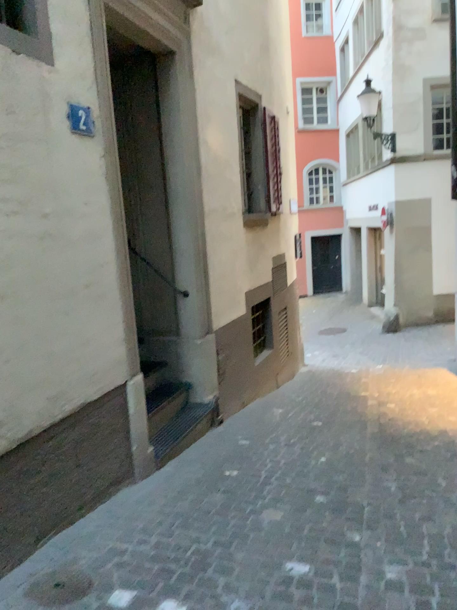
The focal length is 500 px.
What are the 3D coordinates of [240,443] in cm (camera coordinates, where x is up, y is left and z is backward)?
(-119, -11, -416)

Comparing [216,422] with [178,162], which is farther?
[216,422]

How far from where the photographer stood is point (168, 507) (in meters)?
2.93

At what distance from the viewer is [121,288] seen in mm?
3275

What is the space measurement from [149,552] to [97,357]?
1.10m

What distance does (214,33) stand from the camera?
4.78 m

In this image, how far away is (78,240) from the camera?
281 cm

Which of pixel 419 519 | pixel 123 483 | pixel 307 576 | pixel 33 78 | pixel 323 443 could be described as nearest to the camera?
pixel 307 576

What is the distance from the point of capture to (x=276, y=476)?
347cm

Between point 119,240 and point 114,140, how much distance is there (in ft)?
2.13

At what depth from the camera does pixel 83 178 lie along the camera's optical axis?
2.85 meters

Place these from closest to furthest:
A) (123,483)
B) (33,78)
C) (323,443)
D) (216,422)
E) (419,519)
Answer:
1. (33,78)
2. (419,519)
3. (123,483)
4. (323,443)
5. (216,422)

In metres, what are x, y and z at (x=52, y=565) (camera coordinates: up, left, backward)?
(-1.24, 0.81, -2.34)

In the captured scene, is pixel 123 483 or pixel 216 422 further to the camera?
pixel 216 422

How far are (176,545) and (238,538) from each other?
1.06 ft

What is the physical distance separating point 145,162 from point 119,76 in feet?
2.48

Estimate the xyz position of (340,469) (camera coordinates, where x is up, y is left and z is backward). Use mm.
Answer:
(-1240, -819, -3658)

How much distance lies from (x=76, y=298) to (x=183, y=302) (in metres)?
1.72

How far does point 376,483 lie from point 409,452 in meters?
0.78

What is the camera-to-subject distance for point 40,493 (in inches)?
98.0

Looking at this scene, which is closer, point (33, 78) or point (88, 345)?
point (33, 78)

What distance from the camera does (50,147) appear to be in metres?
2.58

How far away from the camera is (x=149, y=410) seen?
13.4ft
